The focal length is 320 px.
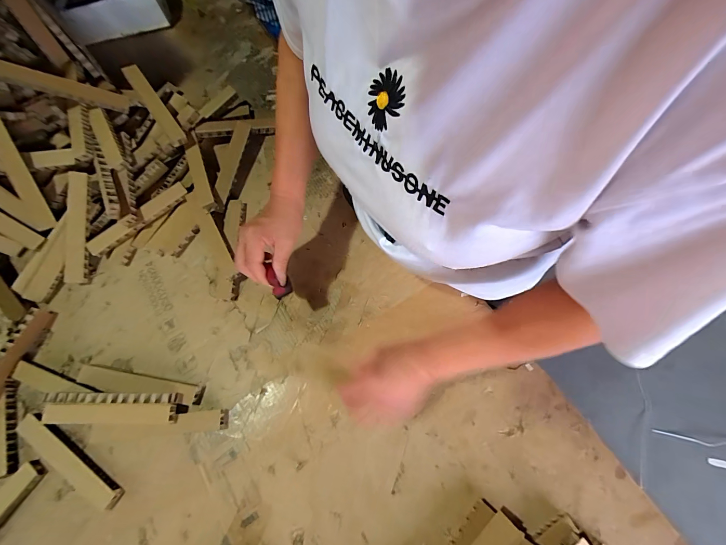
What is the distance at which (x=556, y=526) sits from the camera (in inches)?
16.66

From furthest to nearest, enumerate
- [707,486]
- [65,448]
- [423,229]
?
[707,486], [65,448], [423,229]

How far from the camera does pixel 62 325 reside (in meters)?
0.572

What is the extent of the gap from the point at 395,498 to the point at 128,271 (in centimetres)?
60.5

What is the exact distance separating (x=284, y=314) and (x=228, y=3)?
0.898m

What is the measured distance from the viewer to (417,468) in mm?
465

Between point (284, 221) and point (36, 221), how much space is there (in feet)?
1.807

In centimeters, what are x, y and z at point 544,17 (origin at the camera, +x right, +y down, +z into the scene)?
(8.0, -11.2, 14.0)

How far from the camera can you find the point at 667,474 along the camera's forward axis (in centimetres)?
100.4

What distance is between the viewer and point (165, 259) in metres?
0.603

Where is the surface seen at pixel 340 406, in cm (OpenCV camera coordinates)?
(-3.6, 21.1, 50.0)

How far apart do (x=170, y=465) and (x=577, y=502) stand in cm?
59.0

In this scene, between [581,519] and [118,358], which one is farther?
[118,358]

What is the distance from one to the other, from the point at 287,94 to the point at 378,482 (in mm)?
567

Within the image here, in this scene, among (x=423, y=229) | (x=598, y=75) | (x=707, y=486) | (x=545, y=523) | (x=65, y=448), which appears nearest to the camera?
(x=598, y=75)

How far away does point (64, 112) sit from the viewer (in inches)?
25.21

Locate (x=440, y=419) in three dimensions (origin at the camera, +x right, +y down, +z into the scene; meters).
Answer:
(0.120, 0.225, 0.487)

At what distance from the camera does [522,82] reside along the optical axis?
15.8 centimetres

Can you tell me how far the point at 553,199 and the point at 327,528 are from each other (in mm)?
502

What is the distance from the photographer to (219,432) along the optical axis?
48.7 cm

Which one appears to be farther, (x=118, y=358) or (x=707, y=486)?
(x=707, y=486)

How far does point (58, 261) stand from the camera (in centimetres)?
58.6

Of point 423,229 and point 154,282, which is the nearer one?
point 423,229
